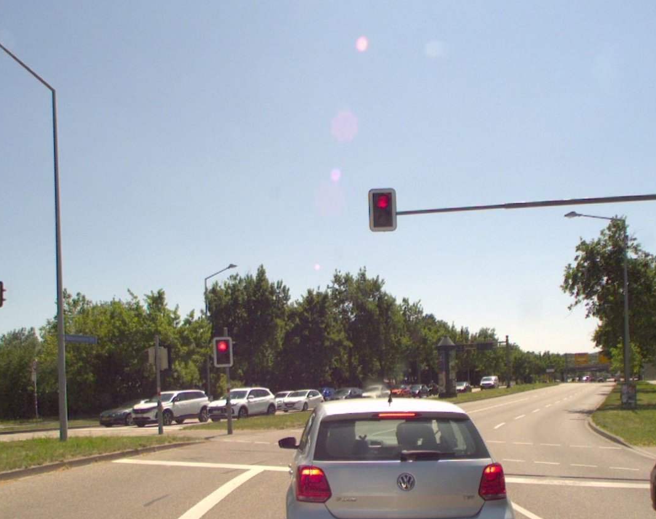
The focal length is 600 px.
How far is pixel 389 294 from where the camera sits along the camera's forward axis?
6206 centimetres

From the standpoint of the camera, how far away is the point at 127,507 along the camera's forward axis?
7223 mm

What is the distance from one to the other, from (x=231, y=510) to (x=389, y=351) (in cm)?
6426

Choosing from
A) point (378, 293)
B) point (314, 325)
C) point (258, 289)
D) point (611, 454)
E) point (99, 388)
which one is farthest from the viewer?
point (378, 293)

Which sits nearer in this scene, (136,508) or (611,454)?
(136,508)

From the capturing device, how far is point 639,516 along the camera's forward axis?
660cm

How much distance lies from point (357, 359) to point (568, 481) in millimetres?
59644

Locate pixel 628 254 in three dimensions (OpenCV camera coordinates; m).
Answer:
(14.86, -0.05, 31.60)

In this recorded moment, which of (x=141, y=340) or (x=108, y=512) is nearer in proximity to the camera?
(x=108, y=512)

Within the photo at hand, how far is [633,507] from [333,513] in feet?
16.7

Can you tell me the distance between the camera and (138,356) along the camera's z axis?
118ft

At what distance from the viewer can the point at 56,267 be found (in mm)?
15785

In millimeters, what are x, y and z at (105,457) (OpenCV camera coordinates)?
(-4999, 4282, 12462)

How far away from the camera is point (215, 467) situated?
36.8 ft

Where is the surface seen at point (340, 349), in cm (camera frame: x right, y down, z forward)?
(127, 1016, 6807)

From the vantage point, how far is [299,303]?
55.8 metres

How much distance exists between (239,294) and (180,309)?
815cm

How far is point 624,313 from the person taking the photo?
109 feet

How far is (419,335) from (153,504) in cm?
7373

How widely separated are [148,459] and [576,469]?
350 inches

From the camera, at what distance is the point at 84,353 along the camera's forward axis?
1422 inches

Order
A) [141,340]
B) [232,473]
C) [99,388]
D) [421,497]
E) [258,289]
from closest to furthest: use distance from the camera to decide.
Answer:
[421,497], [232,473], [141,340], [99,388], [258,289]

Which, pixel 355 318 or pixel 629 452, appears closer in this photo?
pixel 629 452
